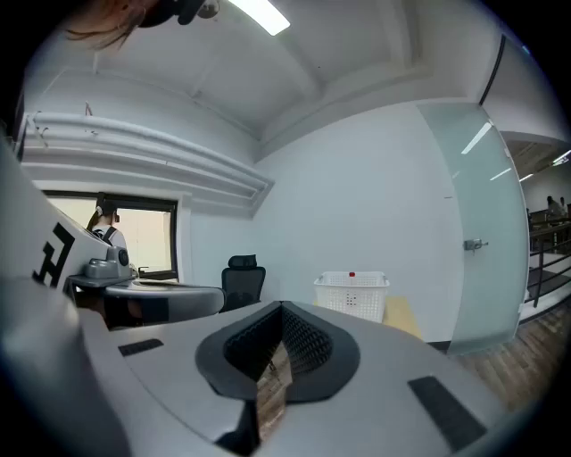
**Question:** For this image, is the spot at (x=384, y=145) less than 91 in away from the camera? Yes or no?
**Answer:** Yes.

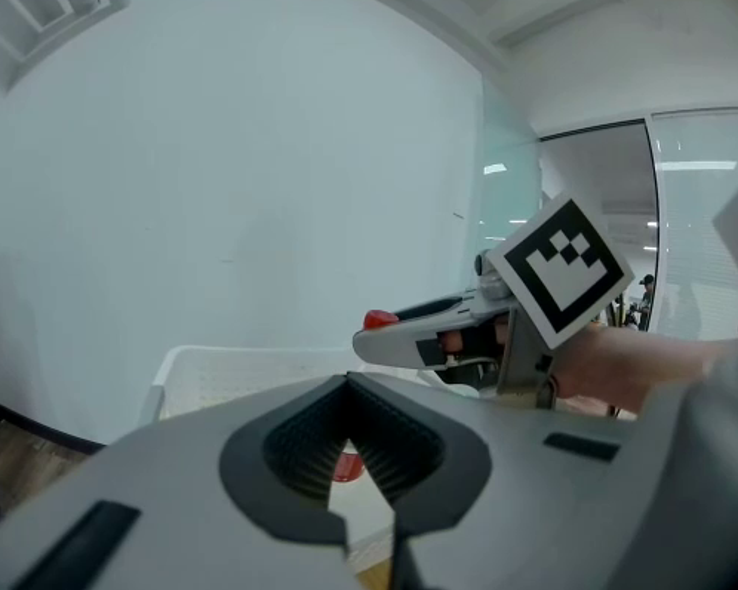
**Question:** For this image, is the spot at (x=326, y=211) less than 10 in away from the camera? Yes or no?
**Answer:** No.

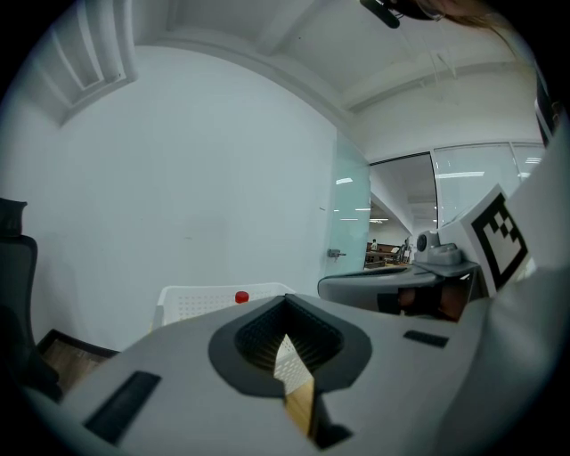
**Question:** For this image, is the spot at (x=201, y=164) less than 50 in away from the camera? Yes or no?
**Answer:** Yes.

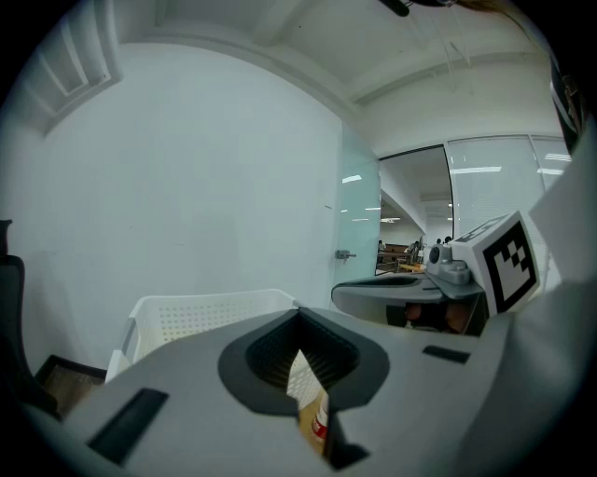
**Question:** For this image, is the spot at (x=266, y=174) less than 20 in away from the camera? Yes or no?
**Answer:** No.

